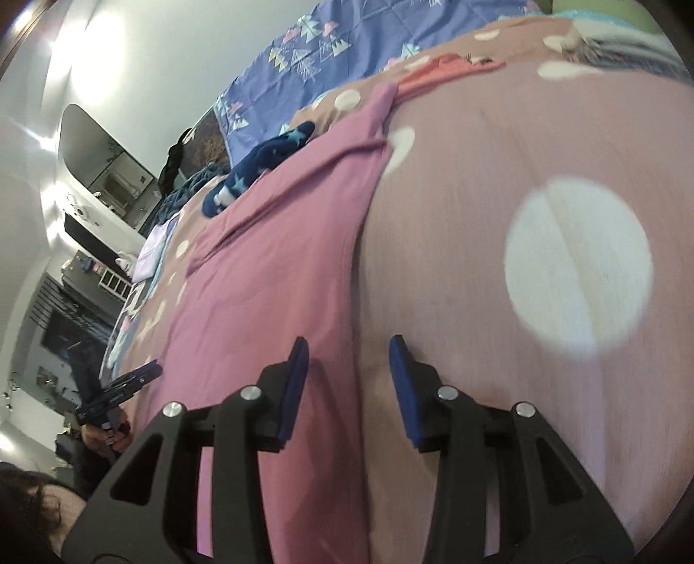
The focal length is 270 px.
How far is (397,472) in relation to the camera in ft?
0.260

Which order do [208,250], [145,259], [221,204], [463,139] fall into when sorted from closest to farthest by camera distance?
1. [463,139]
2. [208,250]
3. [221,204]
4. [145,259]

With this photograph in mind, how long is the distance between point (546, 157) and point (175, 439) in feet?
0.631

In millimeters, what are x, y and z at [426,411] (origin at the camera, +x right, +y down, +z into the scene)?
(24, 41, 69)

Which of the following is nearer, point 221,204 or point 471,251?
point 471,251

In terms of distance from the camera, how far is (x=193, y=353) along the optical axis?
246 mm

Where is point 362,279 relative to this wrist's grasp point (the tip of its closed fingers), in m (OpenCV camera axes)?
(0.008, -0.034, 0.016)

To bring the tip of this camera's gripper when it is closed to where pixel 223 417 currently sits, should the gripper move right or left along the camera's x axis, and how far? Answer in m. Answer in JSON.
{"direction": "left", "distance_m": 0.037}

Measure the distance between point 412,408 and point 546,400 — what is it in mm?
47

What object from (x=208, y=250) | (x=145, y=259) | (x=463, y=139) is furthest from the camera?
(x=145, y=259)

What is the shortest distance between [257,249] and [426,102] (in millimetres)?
239

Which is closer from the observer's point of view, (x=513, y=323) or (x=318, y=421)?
(x=513, y=323)

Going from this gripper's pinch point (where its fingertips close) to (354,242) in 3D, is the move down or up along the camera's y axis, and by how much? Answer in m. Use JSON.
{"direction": "up", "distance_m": 0.056}

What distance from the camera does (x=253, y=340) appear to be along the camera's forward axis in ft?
0.612

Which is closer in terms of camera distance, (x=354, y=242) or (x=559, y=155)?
(x=559, y=155)

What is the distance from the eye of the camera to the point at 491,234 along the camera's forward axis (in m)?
0.107

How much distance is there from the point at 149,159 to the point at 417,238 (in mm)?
2329

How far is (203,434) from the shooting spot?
6.2 cm

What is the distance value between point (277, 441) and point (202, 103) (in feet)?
5.728

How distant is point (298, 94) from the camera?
3.030 feet

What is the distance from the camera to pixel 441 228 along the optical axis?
5.08 inches

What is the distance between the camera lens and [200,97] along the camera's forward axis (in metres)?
1.144

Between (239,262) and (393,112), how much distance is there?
0.247 m

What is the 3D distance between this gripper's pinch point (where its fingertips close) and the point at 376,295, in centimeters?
3.0

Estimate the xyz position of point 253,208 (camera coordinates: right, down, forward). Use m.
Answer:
(-0.127, -0.089, 0.340)

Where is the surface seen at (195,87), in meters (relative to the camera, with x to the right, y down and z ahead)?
(-0.886, -1.098, 1.092)

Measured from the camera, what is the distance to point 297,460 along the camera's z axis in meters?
0.103
